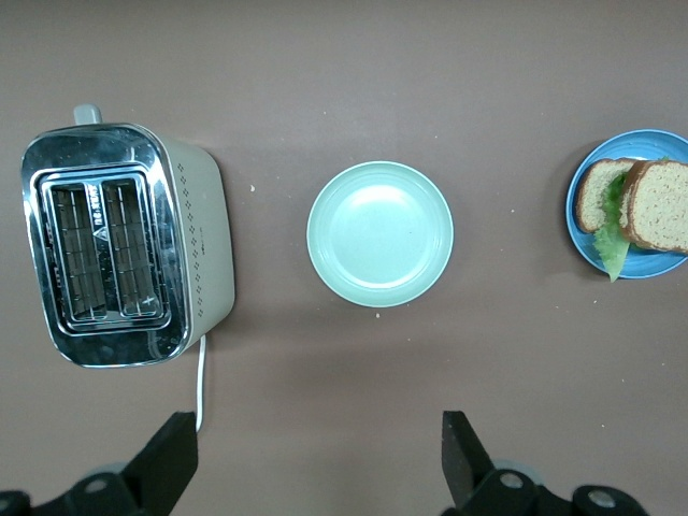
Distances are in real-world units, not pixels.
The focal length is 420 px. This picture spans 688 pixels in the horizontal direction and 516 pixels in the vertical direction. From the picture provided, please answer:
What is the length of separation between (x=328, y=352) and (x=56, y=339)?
0.335 metres

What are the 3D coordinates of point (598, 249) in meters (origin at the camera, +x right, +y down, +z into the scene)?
(0.321, -0.016, 0.530)

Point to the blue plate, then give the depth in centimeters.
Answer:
[634,268], 57.2 centimeters

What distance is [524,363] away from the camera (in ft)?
1.996

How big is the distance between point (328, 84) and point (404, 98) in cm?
10.5

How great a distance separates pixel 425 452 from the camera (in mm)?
630

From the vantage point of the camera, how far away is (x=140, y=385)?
0.627 meters

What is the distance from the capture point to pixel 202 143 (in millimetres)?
579

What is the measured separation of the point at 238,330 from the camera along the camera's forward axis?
2.009ft

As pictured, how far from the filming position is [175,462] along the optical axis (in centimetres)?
13.2

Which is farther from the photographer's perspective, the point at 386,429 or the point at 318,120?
the point at 386,429

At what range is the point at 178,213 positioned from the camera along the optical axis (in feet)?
1.376

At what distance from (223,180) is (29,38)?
0.322m

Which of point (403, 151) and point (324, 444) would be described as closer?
point (403, 151)

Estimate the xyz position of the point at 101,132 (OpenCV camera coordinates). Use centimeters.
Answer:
(-23.8, -12.6, 39.9)

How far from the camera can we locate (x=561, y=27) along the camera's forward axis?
54.7cm

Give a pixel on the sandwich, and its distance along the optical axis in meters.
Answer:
(645, 204), 0.501 meters

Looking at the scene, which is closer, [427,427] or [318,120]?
[318,120]

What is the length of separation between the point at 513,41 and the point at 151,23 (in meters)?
0.489
